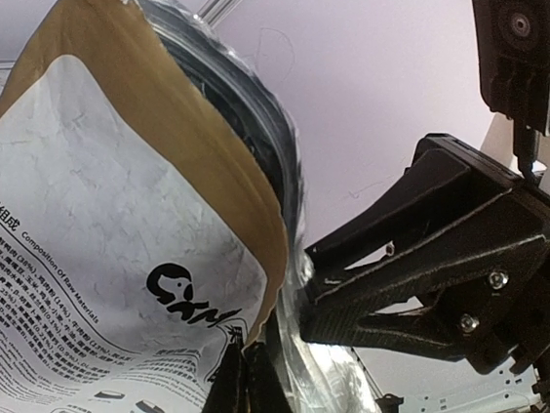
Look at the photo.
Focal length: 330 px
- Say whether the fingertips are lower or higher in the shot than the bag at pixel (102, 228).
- Lower
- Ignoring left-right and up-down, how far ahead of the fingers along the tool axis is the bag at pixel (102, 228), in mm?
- 13 mm
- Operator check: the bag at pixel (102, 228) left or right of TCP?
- Left
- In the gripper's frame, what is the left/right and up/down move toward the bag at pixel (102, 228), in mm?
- Left: 42 mm; up: 38 mm
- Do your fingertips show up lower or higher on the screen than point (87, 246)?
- Lower
